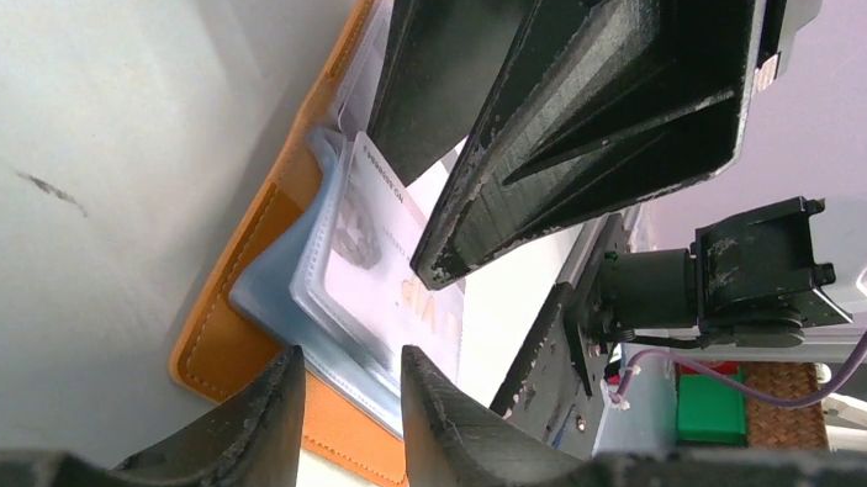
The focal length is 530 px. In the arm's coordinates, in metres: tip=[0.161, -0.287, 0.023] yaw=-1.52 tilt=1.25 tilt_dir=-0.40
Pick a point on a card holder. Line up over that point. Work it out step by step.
Card holder: at (225, 350)
Spot straight below the gripper: (343, 357)
Offset right in the picture ≈ -0.031 m
Offset up in the picture ≈ 0.002 m
Picture right, in the arm's axes = (cos(yaw), sin(yaw)) = (cos(-1.52), sin(-1.52)) = (0.051, -0.999)
Picture up, in the arm's axes = (-sin(yaw), cos(yaw)) = (0.999, 0.051)
Move = offset right × picture right + offset up × picture up = -0.031 × (0.051, -0.999) + 0.002 × (0.999, 0.051) = (0.000, 0.031) m
New position = tip + move = (0.161, -0.287) + (0.000, 0.031) = (0.161, -0.256) m
Length of the move = √(0.000² + 0.031²) = 0.031 m
Lined up before the move (within 0.02 m)? 0.031 ≥ 0.02, so no
